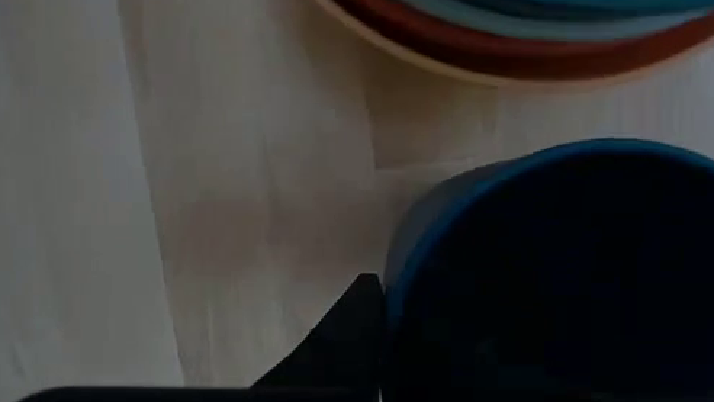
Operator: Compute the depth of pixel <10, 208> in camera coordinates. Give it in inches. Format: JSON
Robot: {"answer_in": 6.7}
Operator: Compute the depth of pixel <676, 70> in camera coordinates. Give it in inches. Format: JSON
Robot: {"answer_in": 7.3}
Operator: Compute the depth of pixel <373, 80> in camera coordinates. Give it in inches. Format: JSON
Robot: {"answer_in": 7.0}
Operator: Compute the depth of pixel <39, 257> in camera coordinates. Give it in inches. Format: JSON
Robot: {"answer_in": 6.8}
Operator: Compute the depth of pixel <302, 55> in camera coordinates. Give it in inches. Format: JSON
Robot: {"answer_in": 6.9}
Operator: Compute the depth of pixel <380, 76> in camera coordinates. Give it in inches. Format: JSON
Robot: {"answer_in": 7.0}
